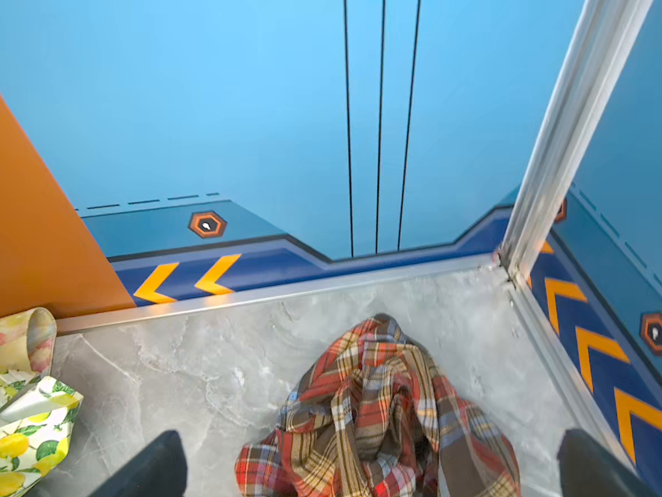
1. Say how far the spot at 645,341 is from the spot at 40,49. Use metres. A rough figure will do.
0.65 m
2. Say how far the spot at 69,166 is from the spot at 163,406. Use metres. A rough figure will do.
0.27 m
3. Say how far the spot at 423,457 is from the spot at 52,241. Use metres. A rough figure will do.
0.48 m
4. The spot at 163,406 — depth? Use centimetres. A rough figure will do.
47 cm
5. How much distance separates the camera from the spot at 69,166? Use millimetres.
436 mm
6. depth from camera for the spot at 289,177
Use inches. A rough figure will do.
19 in
